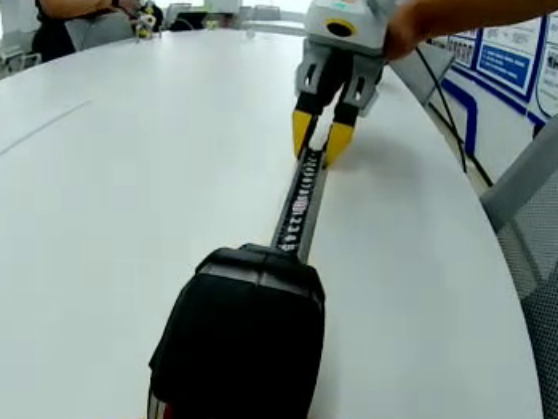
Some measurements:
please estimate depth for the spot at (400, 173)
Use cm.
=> approx. 37.0 centimeters
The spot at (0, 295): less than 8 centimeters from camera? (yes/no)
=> no
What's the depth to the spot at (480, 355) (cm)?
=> approx. 17.7 centimeters
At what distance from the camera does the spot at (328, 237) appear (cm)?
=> approx. 25.2 centimeters
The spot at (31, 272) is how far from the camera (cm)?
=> approx. 18.1 centimeters
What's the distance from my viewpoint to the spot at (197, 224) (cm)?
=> approx. 24.5 centimeters
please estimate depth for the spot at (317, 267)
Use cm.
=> approx. 22.3 centimeters
